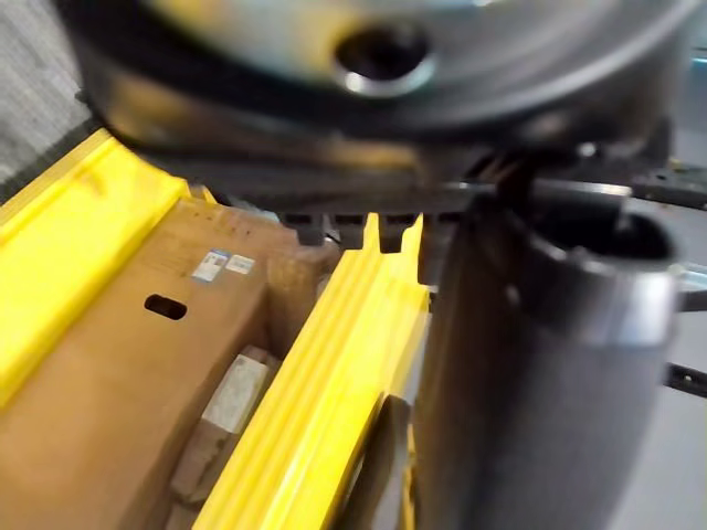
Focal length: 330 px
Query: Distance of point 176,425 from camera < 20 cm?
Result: no
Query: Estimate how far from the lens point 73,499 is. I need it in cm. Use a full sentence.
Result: Looking through the camera, point 73,499 is about 37.4 cm away.
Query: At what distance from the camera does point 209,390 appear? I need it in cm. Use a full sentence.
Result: Point 209,390 is at a depth of 42.2 cm.
